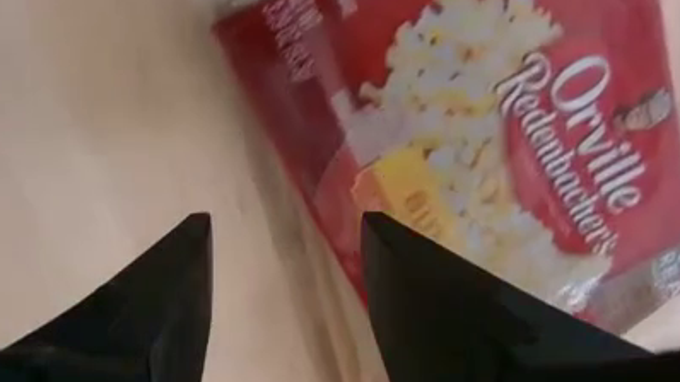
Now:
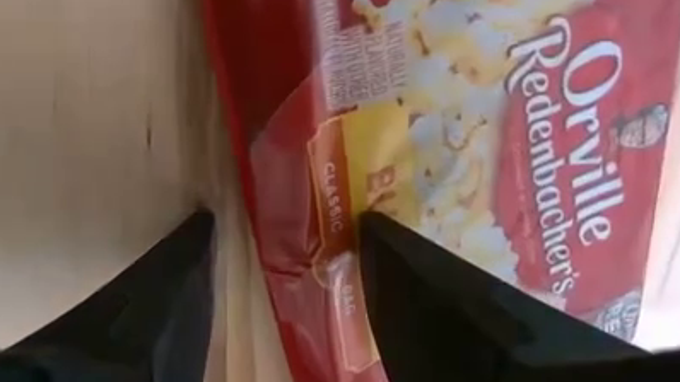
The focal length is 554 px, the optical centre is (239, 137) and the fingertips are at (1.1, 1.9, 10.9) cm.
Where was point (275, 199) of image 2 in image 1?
[342, 233]
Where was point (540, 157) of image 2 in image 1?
[549, 155]
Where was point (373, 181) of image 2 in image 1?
[410, 203]
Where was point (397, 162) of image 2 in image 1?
[424, 186]
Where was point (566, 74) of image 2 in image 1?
[553, 90]
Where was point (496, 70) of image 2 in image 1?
[487, 104]
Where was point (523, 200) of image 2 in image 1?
[543, 189]
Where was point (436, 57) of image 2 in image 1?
[432, 109]
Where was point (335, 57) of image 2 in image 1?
[357, 129]
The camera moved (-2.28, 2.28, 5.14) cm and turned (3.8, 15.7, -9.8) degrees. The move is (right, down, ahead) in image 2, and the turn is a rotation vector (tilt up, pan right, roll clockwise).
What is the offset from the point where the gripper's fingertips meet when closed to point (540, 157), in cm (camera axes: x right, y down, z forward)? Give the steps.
Match in image 1: (549, 155)
Lens distortion: small
Corrected for the turn = (549, 155) rotated by (-3.8, -15.7, 9.8) degrees = (365, 224)
Disparity in x = 365 − 540 = -175 px
Pixels from centre = 365 − 239 = 126 px
Depth = (focal length × move right − pixels from centre × move ahead) / disparity = (554 × (-2.28) − 126 × 5.14) / (-175) = (-1263.12 − 647.64) / (-175) = -1910.76 / (-175) = 10.9 cm
Right of the camera = (x − centre x) × depth / focal length = (540 − 239) × 10.9 / 554 = 5.9 cm
Down from the camera = (y − centre y) × depth / focal length = (157 − 137) × 10.9 / 554 = 0.4 cm
Offset = (right, down, depth) − fingertips = (5.9, 0.4, 10.9) − (1.1, 1.9, 10.9) = (4.8, -1.5, 0.0) cm
Between the fingers? maybe
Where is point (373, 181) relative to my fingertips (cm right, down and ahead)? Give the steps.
Match in image 1: (410, 203)
Lens distortion: small
Corrected for the turn = (410, 203) rotated by (-3.8, -15.7, 9.8) degrees = (239, 252)
Disparity in x = 239 − 373 = -134 px
Pixels from centre = 239 − 239 = 0 px
Depth = (focal length × move right − pixels from centre × move ahead) / disparity = (554 × (-2.28) − 0 × 5.14) / (-134) = (-1263.12 − 0) / (-134) = -1263.12 / (-134) = 9.4 cm
Right of the camera = (x − centre x) × depth / focal length = (373 − 239) × 9.4 / 554 = 2.3 cm
Down from the camera = (y − centre y) × depth / focal length = (181 − 137) × 9.4 / 554 = 0.7 cm
Offset = (right, down, depth) − fingertips = (2.3, 0.7, 9.4) − (1.1, 1.9, 10.9) = (1.2, -1.2, -1.5) cm
Between the fingers? maybe
